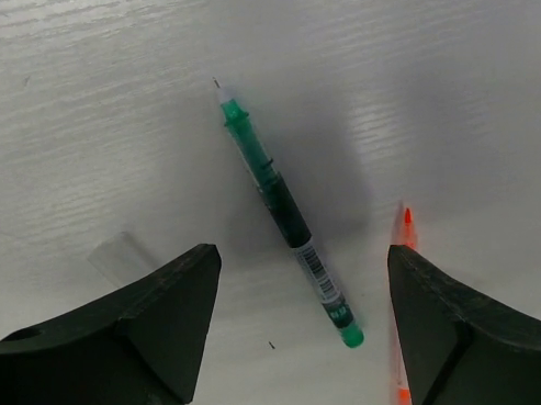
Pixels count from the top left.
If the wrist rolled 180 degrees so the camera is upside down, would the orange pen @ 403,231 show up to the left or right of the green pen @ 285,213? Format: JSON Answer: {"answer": "left"}
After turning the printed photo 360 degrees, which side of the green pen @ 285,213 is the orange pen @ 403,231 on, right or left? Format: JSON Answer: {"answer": "right"}
